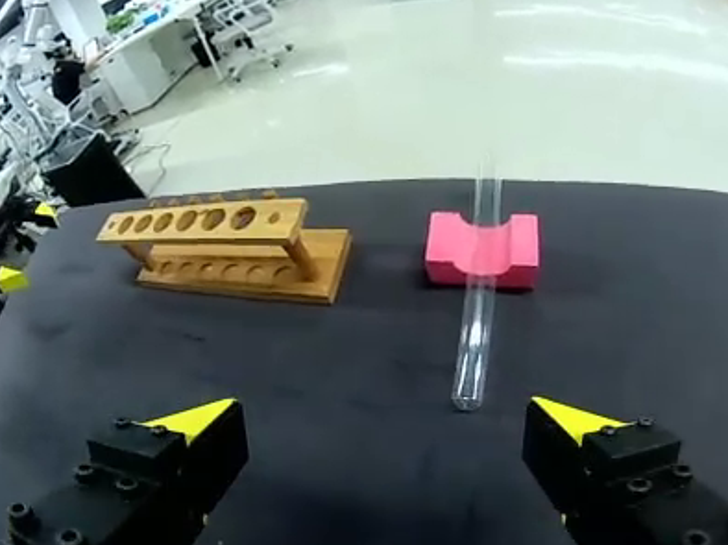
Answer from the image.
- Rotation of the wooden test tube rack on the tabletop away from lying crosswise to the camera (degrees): 12
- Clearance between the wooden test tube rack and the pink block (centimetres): 7.2
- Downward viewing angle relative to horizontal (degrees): 52
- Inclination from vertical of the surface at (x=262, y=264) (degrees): 84
